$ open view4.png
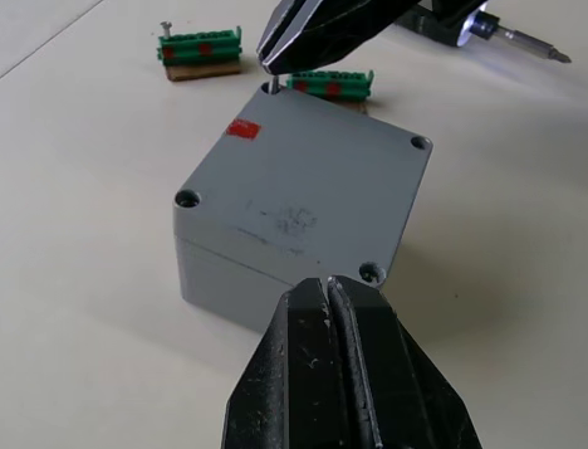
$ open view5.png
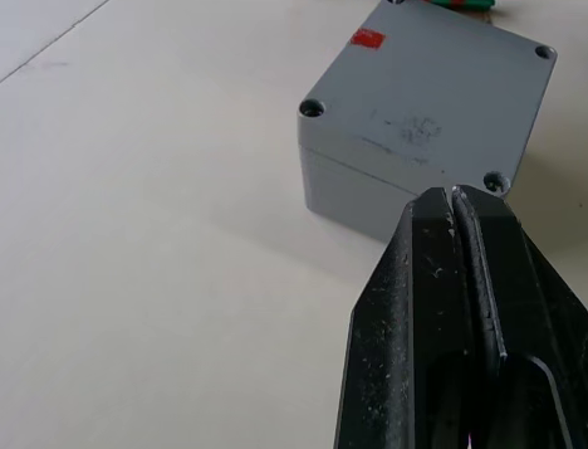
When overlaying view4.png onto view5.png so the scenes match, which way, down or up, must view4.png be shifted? up
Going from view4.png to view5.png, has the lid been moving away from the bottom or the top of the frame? the bottom
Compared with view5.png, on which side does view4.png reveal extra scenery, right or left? right
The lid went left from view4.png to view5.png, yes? no
